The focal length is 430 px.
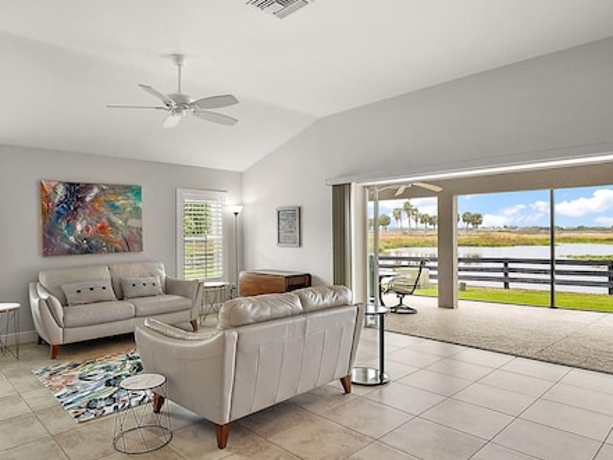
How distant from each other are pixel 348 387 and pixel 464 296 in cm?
707

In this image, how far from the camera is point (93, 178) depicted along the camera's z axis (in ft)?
20.3

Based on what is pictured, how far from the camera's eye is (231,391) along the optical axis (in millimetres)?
2847

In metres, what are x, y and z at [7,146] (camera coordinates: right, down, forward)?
(-3.91, -1.09, 5.41)

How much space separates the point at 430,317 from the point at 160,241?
4738 millimetres

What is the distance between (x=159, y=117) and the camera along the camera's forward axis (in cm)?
568

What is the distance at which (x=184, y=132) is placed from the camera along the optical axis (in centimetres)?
631

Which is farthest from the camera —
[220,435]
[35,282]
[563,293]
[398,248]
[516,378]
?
[398,248]

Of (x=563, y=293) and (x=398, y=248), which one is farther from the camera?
(x=398, y=248)

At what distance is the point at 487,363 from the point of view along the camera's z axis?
15.9 ft

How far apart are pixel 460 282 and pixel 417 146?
6025 millimetres

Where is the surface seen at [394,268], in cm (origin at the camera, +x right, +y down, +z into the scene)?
(187, 85, 943)

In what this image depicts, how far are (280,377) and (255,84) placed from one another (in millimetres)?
3532

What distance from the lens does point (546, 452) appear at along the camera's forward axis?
9.50 feet

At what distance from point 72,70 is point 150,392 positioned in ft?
10.8

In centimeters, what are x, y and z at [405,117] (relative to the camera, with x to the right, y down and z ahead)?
(130, -149, 588)

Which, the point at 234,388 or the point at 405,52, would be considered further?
the point at 405,52

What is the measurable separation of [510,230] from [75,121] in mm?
9292

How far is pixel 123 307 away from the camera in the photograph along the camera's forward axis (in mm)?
5422

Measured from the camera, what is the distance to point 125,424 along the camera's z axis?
3172 millimetres

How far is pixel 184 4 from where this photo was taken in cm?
339

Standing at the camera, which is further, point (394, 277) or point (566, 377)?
point (394, 277)

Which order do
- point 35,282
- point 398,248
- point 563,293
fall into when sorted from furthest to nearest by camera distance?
point 398,248 > point 563,293 > point 35,282
